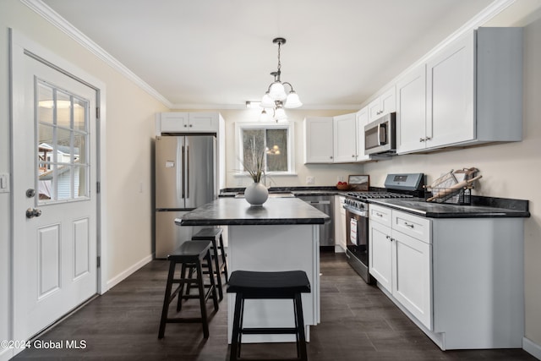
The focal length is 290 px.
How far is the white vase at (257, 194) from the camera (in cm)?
218.4
